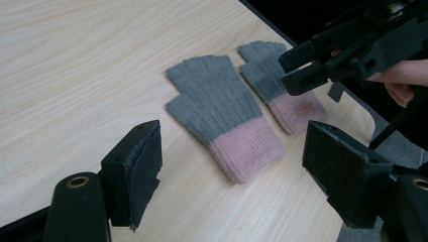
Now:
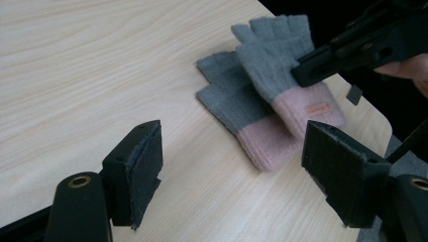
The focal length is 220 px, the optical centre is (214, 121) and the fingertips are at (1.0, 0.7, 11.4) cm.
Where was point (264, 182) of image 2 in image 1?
[238, 194]
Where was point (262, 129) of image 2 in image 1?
[235, 138]
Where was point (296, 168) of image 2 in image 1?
[272, 177]
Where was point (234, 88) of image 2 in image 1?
[206, 96]
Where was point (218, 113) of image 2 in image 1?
[189, 125]
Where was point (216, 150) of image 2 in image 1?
[188, 164]
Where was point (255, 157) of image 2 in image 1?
[228, 169]
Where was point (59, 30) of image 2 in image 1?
[15, 48]
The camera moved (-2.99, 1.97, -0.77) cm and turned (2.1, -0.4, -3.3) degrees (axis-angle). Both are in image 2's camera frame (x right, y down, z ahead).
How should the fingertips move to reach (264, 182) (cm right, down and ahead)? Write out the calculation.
In image 1: (238, 194)
Lens distortion: small
Corrected for the turn = (238, 194) rotated by (-2.1, 0.4, 3.3) degrees = (235, 204)
Disparity in x = 235 - 264 = -29 px
Pixels from centre = 235 - 214 = 21 px
Depth = (focal length * move right - pixels from centre * move ahead) / disparity = (220 * (-2.99) - 21 * (-0.77)) / (-29) = (-657.8 - (-16.17)) / (-29) = -641.63 / (-29) = 22.1 cm
Right of the camera = (x - centre x) * depth / focal length = (264 - 214) * 22.1 / 220 = 5.0 cm
Down from the camera = (y - centre y) * depth / focal length = (182 - 121) * 22.1 / 220 = 6.1 cm
Offset = (right, down, depth) - fingertips = (5.0, 6.1, 22.1) - (1.0, 0.7, 11.4) = (4.0, 5.4, 10.7) cm
Between the fingers? no
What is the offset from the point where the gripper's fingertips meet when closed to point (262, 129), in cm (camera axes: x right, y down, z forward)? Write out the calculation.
In image 1: (235, 138)
Lens distortion: small
Corrected for the turn = (235, 138) rotated by (-2.1, 0.4, 3.3) degrees = (235, 147)
Disparity in x = 235 - 262 = -27 px
Pixels from centre = 235 - 214 = 21 px
Depth = (focal length * move right - pixels from centre * move ahead) / disparity = (220 * (-2.99) - 21 * (-0.77)) / (-27) = (-657.8 - (-16.17)) / (-27) = -641.63 / (-27) = 23.8 cm
Right of the camera = (x - centre x) * depth / focal length = (262 - 214) * 23.8 / 220 = 5.2 cm
Down from the camera = (y - centre y) * depth / focal length = (129 - 121) * 23.8 / 220 = 0.9 cm
Offset = (right, down, depth) - fingertips = (5.2, 0.9, 23.8) - (1.0, 0.7, 11.4) = (4.2, 0.2, 12.4) cm
Between the fingers? no
